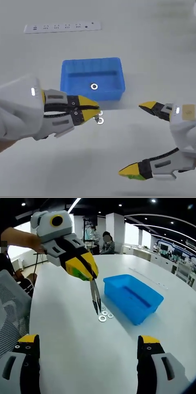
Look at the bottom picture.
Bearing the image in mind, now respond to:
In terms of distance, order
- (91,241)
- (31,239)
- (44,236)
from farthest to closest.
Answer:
(91,241), (31,239), (44,236)

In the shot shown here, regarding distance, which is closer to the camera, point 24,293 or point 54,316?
point 54,316

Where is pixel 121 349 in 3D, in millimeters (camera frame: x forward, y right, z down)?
(144, 50, 105)

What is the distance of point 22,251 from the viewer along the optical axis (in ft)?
8.29

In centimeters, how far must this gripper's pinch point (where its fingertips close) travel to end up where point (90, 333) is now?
5.3

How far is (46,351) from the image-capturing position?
0.12m

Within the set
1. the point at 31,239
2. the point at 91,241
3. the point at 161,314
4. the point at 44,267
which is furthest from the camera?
the point at 91,241

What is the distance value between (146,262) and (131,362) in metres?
1.00

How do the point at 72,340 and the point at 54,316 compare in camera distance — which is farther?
the point at 54,316

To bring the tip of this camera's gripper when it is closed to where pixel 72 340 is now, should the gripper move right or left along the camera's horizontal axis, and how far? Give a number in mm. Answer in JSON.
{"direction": "left", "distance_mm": 42}

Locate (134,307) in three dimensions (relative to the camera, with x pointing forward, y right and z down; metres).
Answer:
(0.183, 0.082, 0.025)

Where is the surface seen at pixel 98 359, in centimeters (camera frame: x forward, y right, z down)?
(12.6, 0.3, 11.6)

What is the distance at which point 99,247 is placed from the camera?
2373 millimetres

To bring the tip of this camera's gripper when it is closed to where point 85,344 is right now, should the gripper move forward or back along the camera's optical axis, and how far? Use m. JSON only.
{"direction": "forward", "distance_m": 0.027}

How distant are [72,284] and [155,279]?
0.48 m

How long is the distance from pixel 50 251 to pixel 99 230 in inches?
197.64

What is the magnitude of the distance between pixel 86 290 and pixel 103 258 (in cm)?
51.1

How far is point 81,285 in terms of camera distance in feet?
1.08

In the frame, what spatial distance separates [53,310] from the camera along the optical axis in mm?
216

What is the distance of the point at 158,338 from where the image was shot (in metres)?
0.16

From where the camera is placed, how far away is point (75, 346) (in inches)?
5.71

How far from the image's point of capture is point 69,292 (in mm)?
288

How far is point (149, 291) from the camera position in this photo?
0.805 ft

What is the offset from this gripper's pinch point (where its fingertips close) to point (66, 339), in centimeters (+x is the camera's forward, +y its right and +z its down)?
(3.2, -5.5, 2.6)

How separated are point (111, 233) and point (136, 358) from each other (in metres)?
4.71

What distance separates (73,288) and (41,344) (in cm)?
22.3
